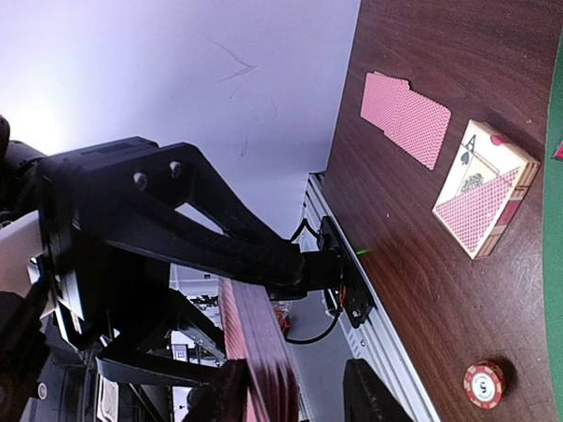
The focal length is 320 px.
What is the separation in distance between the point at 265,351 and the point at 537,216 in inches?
8.31

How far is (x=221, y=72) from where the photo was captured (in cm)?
47.8

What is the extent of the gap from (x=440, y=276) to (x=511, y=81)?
0.191 meters

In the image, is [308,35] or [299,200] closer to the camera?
[308,35]

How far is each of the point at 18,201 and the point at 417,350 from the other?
1.235ft

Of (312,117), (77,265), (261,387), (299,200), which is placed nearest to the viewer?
(261,387)

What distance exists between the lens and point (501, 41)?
0.182 metres

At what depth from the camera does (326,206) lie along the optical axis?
0.562 metres

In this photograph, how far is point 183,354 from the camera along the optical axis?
3252 mm

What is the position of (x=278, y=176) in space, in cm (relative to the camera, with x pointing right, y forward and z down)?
(-0.7, 63.2, -6.9)

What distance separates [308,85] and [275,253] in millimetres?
475

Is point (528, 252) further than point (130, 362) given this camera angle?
Yes

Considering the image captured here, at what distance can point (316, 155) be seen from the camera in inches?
24.28

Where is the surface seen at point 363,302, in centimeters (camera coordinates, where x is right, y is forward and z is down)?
(11.3, 41.9, 12.8)

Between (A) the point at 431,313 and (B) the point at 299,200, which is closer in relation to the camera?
(A) the point at 431,313

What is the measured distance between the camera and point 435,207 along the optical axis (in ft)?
0.854

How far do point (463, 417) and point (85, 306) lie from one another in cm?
32.3

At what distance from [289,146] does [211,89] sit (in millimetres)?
185

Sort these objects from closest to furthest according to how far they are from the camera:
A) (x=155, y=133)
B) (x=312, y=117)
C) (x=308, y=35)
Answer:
(x=308, y=35) < (x=155, y=133) < (x=312, y=117)

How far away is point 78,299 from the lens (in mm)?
106

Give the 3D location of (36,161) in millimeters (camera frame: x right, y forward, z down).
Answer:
(-139, 140, -27)

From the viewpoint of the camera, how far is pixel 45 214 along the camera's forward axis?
10.0 centimetres

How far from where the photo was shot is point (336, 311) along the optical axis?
0.503 m
